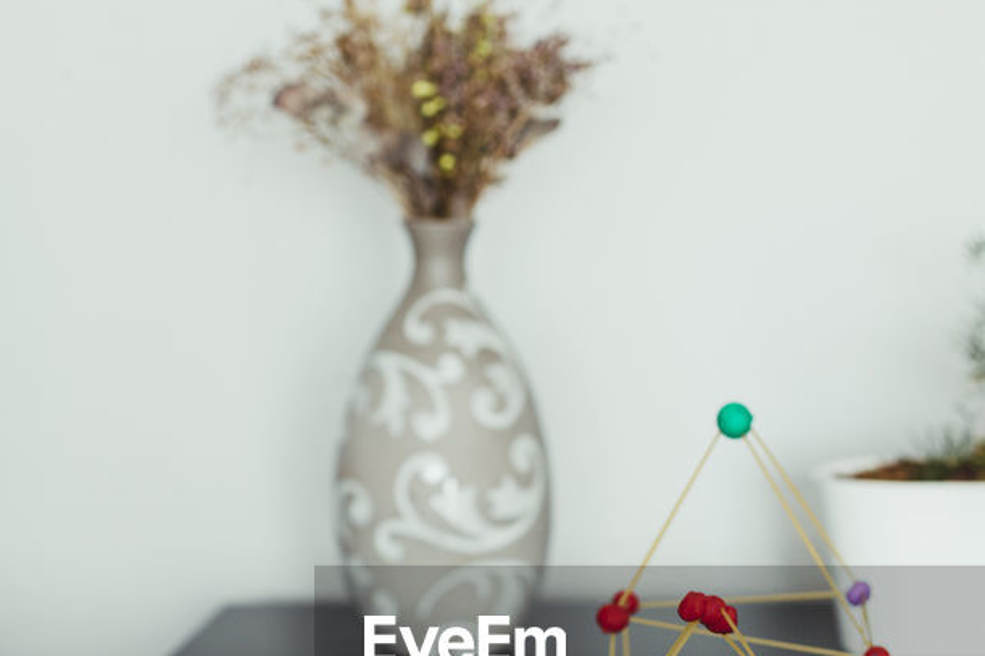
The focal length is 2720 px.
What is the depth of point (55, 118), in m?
1.80
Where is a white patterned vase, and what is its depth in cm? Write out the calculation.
Position in the image: (444, 455)
Opposite edges: (439, 224), (444, 621)
Span in pixels = sqrt((444 - 439)**2 + (621 - 224)**2) = 397 px
Real span ~ 23.8 cm
Distance from the camera = focal length * real span / span in pixels = 2720 * 23.8 / 397 = 163.1 cm
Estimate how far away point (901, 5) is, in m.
1.75
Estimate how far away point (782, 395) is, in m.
1.81
